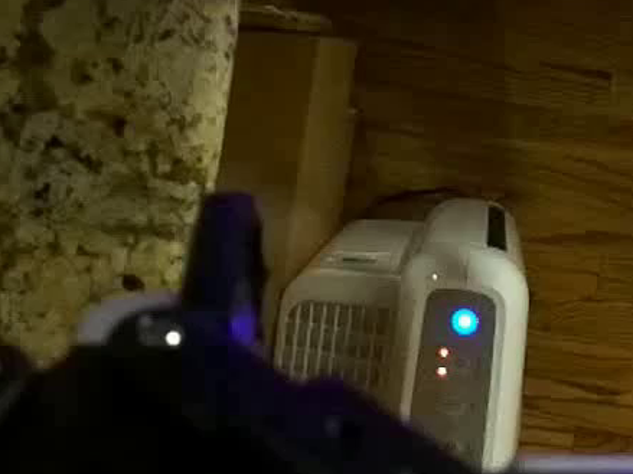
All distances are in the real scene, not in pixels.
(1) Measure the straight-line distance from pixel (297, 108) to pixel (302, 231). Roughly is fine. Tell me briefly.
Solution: About 0.14 meters, straight-line.
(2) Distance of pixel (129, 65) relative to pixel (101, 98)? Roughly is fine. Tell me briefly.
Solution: 0.02 meters
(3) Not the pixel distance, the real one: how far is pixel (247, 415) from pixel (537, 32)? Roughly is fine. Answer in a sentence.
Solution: It comes to 1.31 meters.
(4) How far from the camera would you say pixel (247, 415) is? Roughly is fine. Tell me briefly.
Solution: About 0.10 meters.
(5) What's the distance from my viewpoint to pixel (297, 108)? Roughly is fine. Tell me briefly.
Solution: Maybe 0.99 meters.
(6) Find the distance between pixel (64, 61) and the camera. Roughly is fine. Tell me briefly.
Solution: Roughly 0.47 meters.
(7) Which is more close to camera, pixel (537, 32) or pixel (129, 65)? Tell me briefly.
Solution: Pixel (129, 65), it seems.
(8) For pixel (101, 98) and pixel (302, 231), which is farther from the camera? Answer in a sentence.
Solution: It would be pixel (302, 231).
